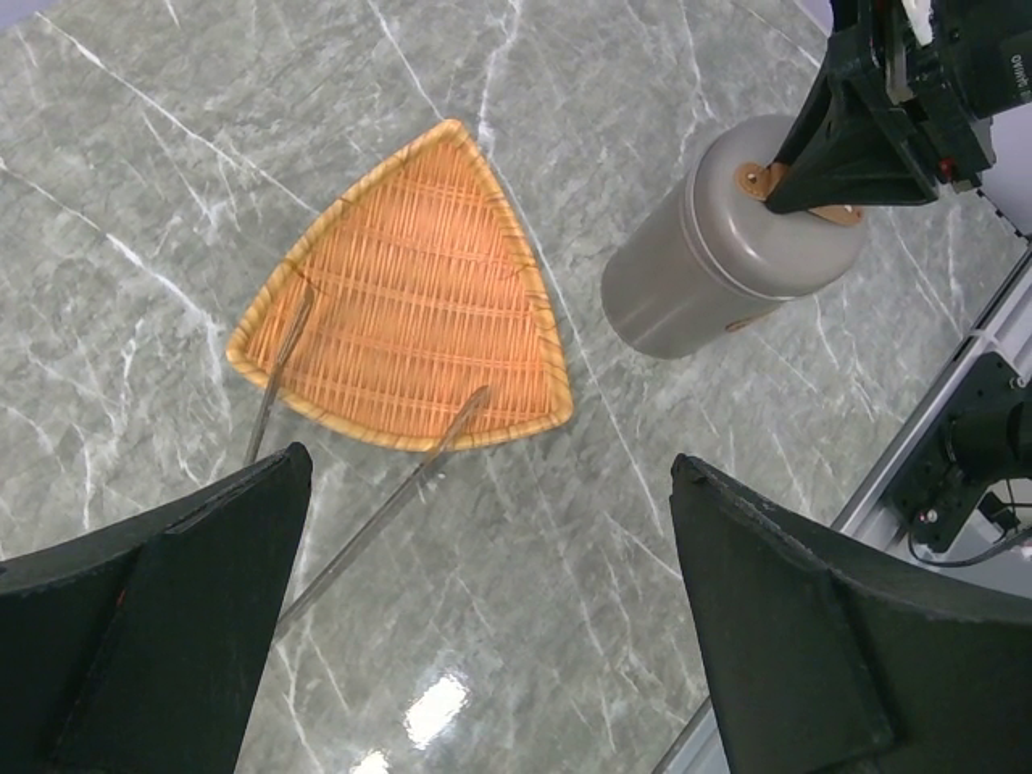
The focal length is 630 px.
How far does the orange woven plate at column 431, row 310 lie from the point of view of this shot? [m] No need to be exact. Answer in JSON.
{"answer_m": 0.47}
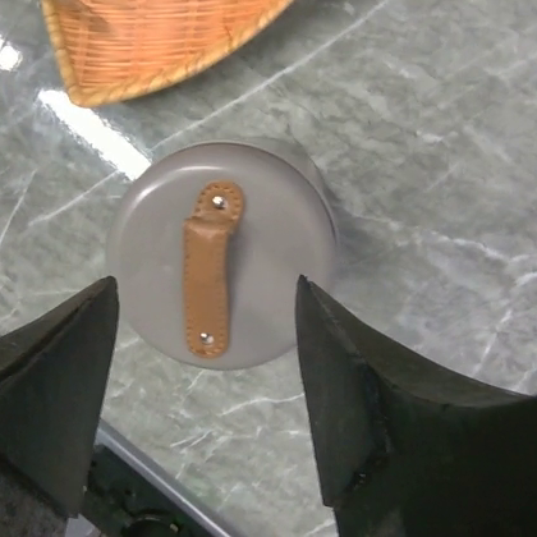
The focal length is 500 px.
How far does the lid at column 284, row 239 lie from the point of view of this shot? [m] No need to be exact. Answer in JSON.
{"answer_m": 0.21}
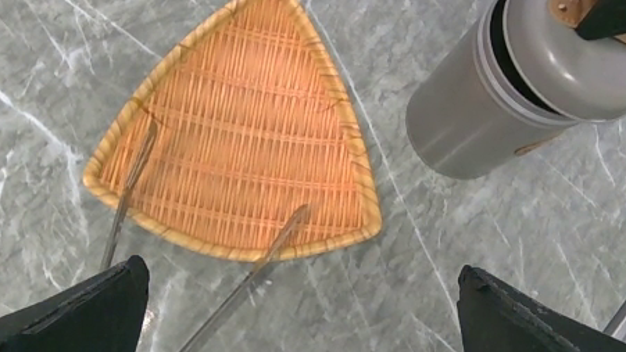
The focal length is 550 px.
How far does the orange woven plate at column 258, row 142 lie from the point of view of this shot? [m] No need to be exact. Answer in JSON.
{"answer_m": 0.47}
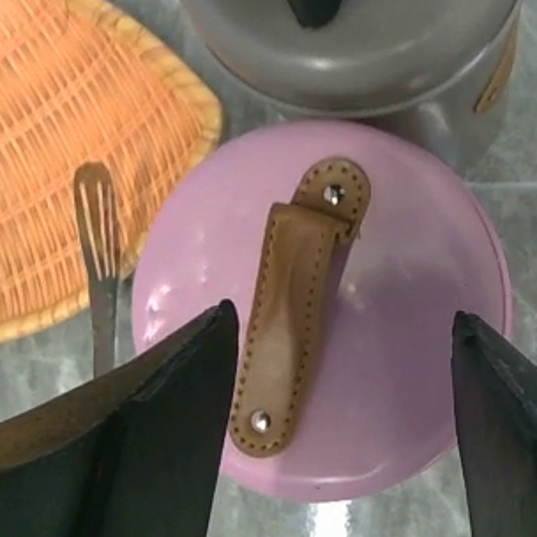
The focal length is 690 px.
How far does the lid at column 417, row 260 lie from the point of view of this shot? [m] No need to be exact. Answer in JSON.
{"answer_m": 0.18}
